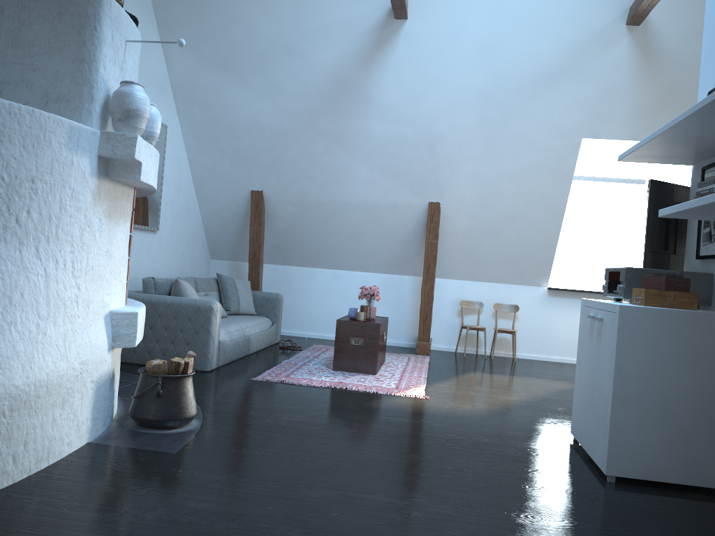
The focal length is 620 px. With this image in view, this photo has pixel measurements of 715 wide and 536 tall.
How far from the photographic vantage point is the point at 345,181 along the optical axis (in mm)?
7469

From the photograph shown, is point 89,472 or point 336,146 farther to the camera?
point 336,146

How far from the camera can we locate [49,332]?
2794 mm

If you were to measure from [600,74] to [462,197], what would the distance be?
6.55 ft

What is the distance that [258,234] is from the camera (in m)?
7.83

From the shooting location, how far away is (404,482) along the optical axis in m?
2.94

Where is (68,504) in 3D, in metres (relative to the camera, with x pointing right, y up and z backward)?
(-1.11, -0.91, -2.38)

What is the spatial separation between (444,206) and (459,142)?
882 mm

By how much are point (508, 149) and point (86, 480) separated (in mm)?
5543

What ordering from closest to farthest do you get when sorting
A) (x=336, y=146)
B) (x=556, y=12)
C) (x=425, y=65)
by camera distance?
(x=556, y=12) → (x=425, y=65) → (x=336, y=146)

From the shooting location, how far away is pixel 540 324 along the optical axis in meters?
8.04

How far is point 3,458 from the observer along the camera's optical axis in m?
2.48

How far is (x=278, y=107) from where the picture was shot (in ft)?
22.9

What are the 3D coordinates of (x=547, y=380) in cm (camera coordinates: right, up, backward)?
(197, -116, -643)

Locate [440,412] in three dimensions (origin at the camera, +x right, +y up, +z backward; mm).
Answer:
(609, -1052, -4519)

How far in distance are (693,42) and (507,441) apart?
4400 millimetres

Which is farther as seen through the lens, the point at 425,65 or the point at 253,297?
the point at 253,297

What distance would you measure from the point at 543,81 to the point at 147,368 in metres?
4.84

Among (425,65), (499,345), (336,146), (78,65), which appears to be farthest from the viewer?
(499,345)

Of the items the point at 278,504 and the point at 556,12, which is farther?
the point at 556,12

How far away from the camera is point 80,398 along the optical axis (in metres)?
3.04

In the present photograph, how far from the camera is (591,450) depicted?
3.50 metres

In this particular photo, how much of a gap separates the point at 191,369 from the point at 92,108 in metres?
1.55
